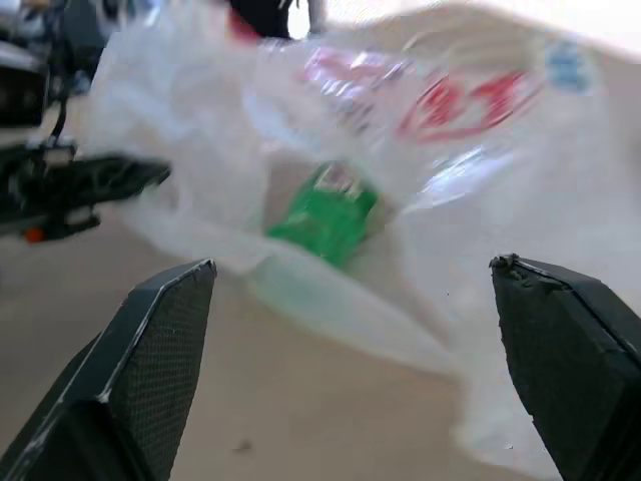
Question: Estimate the distance from the camera to pixel <38, 196>. Give it in cm. No need to be exact. Tell me briefly.
Answer: Approximately 23 cm.

Question: How far into the scene is pixel <559, 454>, counting from the camera? Give it in cm. No need to be exact. Tell me briefly.
Answer: Roughly 7 cm.

Question: Estimate the camera's range to pixel <529, 291>. Give it in cm. No need to be exact. Answer in a sentence.
Answer: That's 8 cm.

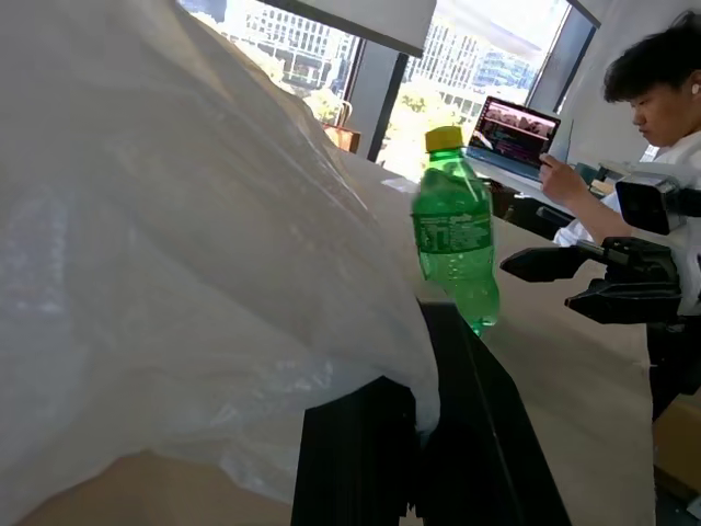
Question: Estimate the distance from the camera to pixel <612, 420>. Give it in cm. No need to be exact. Tell me briefly.
Answer: Approximately 30 cm.

Question: How far into the scene is pixel <634, 205>, counting from the camera? Give it in cm. No need to be exact. Tell me briefly.
Answer: Roughly 34 cm.

Question: Estimate the camera's range to pixel <436, 218>. Give it in cm. No need to be exact. Answer in a sentence.
Answer: That's 32 cm.

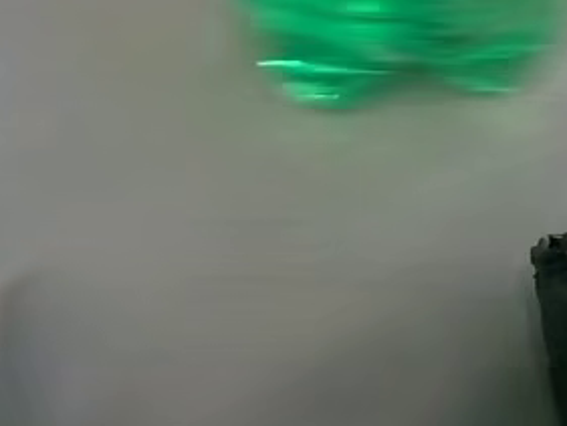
Question: Estimate the distance from the camera to pixel <511, 55>. Give it in cm. No need to be exact. Tell me briefly.
Answer: Approximately 13 cm.

Question: How far into the scene is pixel <289, 97>, counting from the camera? Give it in cm. No need to be exact. Tell me briefly.
Answer: Roughly 13 cm.

Question: Estimate the camera's range to pixel <57, 362>. Give it in cm. No need to be exact. Answer in a sentence.
Answer: That's 10 cm.

